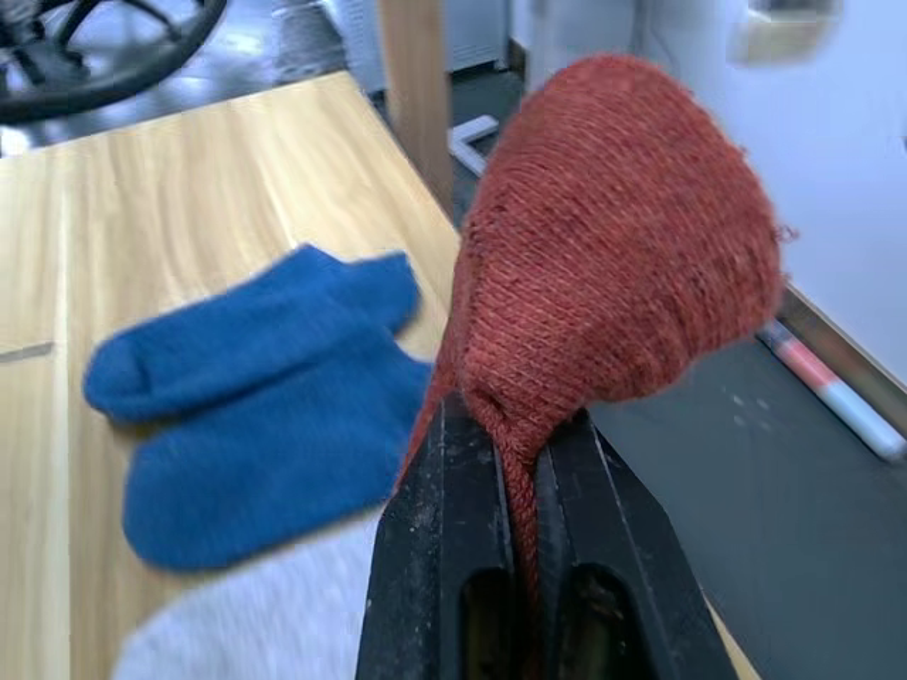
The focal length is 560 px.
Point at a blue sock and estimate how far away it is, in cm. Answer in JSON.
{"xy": [187, 360], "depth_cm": 29.2}
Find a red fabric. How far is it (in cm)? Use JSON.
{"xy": [618, 258], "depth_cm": 6.9}
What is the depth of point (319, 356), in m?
0.292
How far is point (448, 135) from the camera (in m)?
0.472
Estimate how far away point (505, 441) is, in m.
0.070
